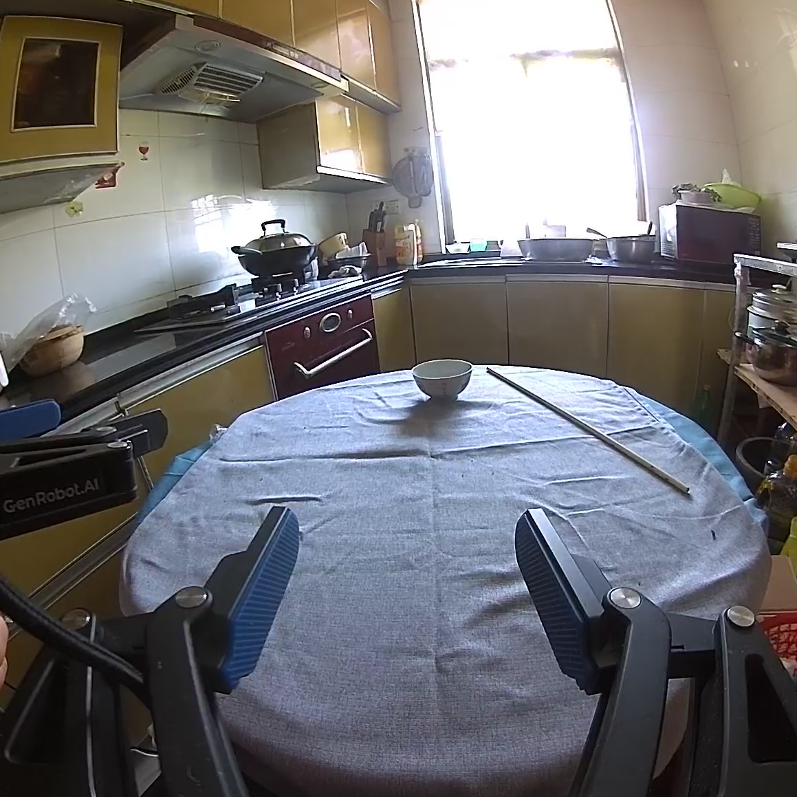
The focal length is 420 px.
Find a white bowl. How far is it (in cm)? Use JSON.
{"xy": [443, 378], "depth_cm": 74.9}
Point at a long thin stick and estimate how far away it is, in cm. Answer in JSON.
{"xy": [588, 429], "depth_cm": 61.9}
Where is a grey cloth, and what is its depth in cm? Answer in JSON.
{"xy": [431, 536], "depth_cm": 44.3}
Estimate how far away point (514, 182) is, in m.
2.021
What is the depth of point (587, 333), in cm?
157.4
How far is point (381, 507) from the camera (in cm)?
50.2
